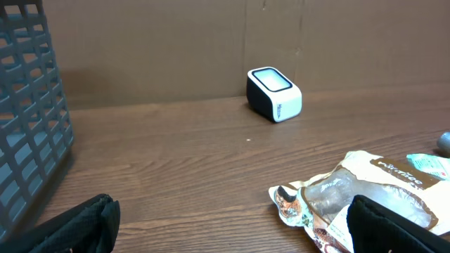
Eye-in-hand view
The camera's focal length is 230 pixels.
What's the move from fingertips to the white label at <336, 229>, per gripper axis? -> Right 12 cm, down 13 cm, forward 10 cm
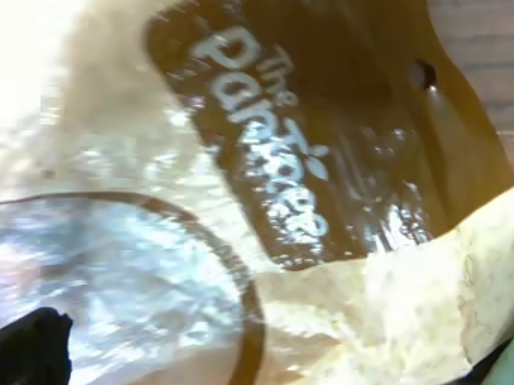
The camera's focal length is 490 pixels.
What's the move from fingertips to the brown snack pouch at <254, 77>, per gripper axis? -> Left 1 cm, up 4 cm, forward 3 cm
